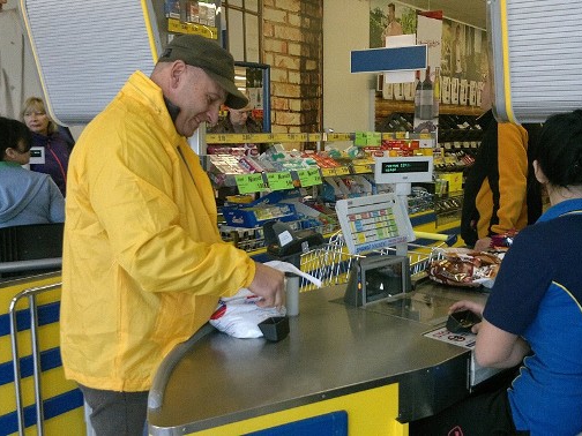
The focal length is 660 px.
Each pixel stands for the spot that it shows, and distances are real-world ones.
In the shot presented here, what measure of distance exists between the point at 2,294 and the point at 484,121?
2688mm

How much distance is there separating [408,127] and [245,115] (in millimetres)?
4404

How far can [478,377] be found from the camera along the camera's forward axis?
1903 mm

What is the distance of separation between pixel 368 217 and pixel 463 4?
879cm

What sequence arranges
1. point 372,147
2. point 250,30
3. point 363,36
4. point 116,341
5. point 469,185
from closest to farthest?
point 116,341, point 469,185, point 372,147, point 250,30, point 363,36

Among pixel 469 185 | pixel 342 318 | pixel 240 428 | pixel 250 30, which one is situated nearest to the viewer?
pixel 240 428

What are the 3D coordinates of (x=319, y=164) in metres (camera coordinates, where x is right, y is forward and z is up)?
(0.19, 4.34, 0.35)

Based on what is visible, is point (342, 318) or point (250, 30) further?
point (250, 30)

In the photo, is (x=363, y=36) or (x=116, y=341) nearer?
(x=116, y=341)

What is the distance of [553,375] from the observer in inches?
68.4

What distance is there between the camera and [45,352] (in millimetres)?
2942

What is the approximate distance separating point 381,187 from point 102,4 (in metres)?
2.73

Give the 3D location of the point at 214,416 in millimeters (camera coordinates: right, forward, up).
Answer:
(-170, 1464, -443)

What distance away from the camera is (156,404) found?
1545 millimetres

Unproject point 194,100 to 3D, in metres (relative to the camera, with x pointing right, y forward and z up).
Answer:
(-0.27, 1.87, 0.33)

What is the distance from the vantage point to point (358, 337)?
1.98 meters

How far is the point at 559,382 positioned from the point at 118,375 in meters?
1.19

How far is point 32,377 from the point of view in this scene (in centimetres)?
291

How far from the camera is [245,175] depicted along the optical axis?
3639 mm

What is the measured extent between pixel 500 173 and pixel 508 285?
1920 millimetres

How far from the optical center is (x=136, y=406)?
74.6 inches

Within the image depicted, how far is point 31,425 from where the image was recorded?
2.90 metres

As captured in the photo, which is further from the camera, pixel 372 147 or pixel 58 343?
pixel 372 147
